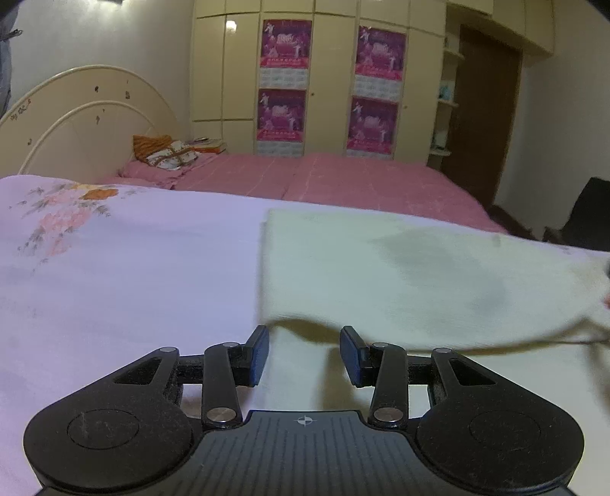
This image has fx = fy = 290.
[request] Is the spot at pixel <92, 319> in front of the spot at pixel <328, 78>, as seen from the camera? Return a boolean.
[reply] True
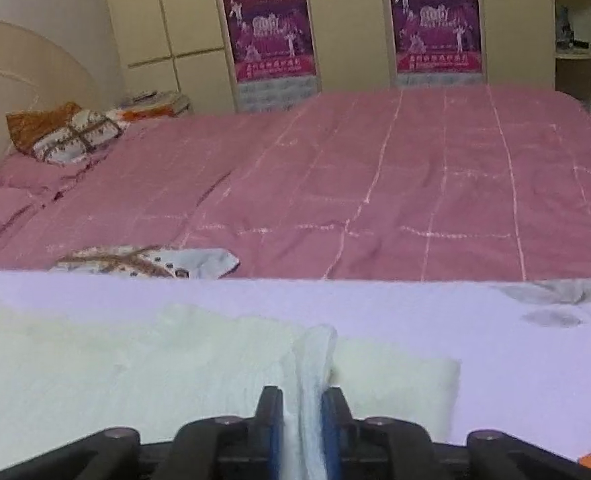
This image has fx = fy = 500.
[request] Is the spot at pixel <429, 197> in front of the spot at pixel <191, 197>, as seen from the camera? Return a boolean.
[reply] True
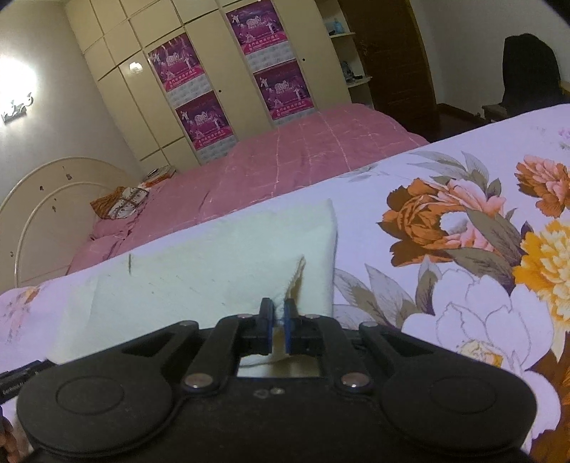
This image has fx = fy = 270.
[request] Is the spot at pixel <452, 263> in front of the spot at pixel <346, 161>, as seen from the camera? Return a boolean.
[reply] True
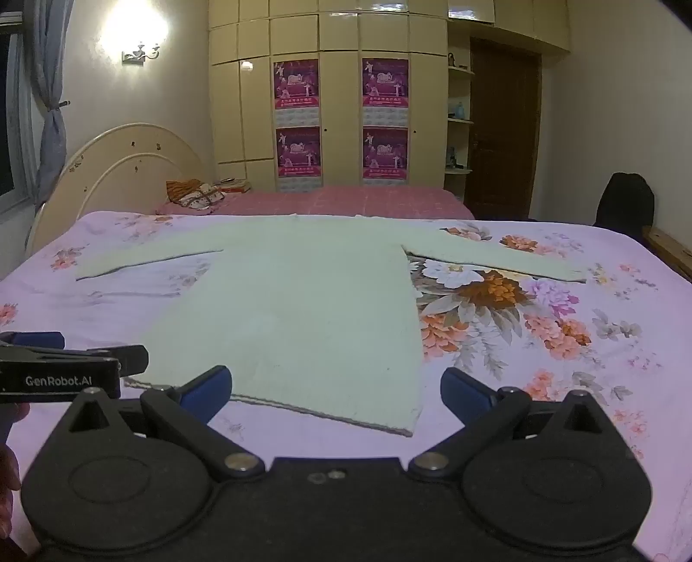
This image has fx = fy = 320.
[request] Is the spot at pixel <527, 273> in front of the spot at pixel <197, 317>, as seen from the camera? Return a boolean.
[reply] False
